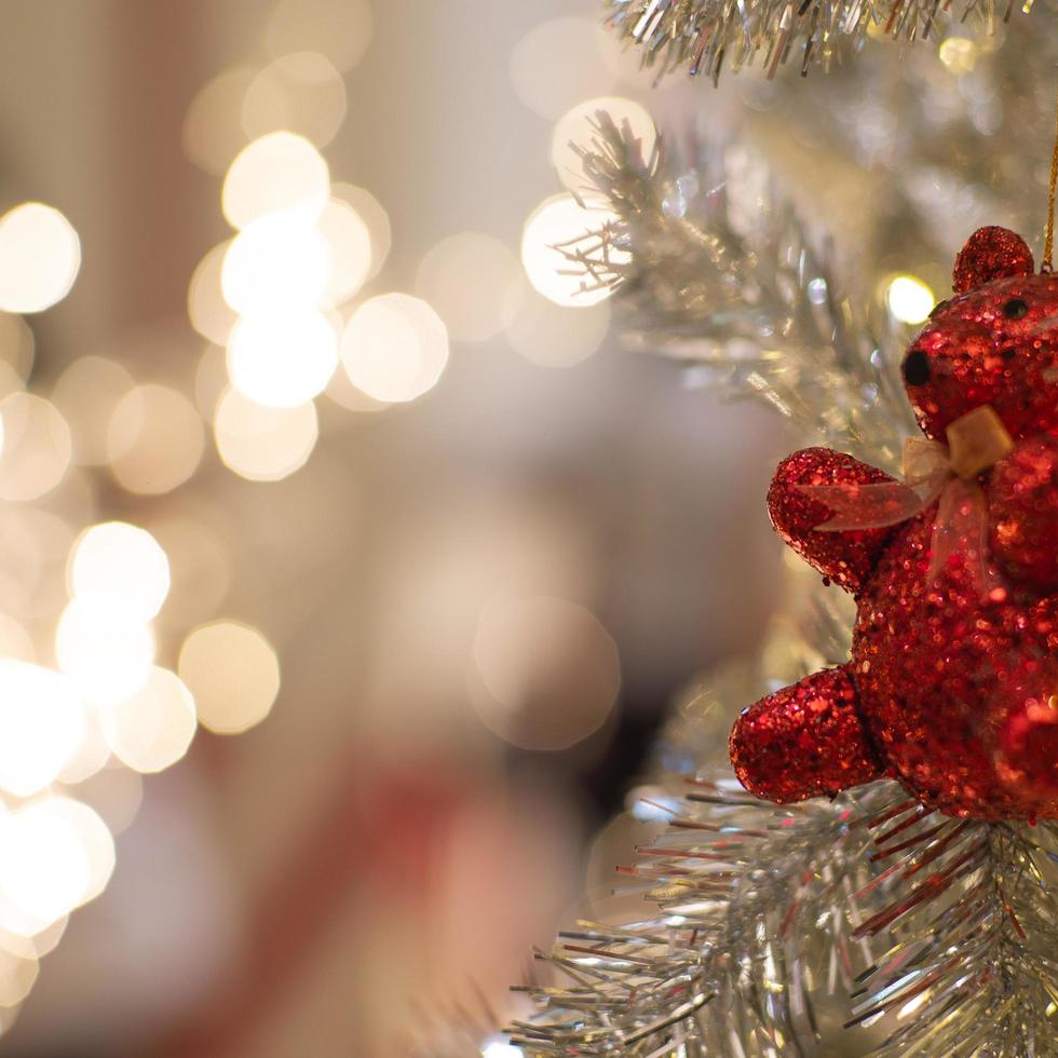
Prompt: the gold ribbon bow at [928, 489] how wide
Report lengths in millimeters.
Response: 31 mm.

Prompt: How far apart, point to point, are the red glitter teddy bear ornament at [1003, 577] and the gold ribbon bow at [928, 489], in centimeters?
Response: 1.7 cm.

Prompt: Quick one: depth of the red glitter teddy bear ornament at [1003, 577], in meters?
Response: 0.202 m.

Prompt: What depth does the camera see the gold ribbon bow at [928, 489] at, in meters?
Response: 0.209 m.

